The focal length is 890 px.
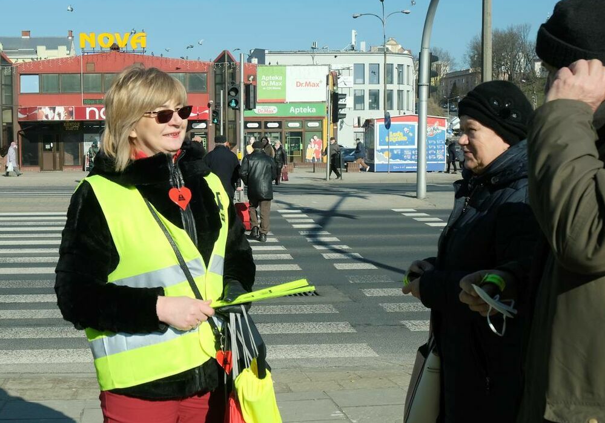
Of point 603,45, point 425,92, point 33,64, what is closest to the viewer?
point 603,45

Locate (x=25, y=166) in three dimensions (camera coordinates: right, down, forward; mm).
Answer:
(-15730, -2544, 51022)

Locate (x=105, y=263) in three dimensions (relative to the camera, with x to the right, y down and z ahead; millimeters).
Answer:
(-600, 158, 2722)

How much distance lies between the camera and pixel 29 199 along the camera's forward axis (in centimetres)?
2457

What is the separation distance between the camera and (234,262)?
2993 millimetres

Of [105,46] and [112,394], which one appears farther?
[105,46]

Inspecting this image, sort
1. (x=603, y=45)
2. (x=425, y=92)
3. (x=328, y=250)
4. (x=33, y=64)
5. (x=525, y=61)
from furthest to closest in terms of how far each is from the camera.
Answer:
(x=525, y=61), (x=33, y=64), (x=425, y=92), (x=328, y=250), (x=603, y=45)

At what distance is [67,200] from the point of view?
80.7ft

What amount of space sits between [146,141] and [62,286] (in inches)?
21.0

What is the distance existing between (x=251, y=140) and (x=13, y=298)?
7246 millimetres

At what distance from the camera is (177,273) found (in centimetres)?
275

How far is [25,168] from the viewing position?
50.9 m

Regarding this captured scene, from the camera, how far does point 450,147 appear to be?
133 feet

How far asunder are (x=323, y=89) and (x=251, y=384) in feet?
176

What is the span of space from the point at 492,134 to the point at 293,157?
51.5m

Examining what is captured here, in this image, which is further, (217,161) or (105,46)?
(105,46)

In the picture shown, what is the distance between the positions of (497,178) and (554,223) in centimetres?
104

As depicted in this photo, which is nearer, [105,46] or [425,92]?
[425,92]

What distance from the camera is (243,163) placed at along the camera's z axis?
1597 centimetres

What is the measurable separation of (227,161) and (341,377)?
8851mm

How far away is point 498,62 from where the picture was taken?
6728 centimetres

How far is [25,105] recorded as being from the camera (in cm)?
5168

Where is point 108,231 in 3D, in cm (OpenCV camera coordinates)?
(-59, 6, 271)
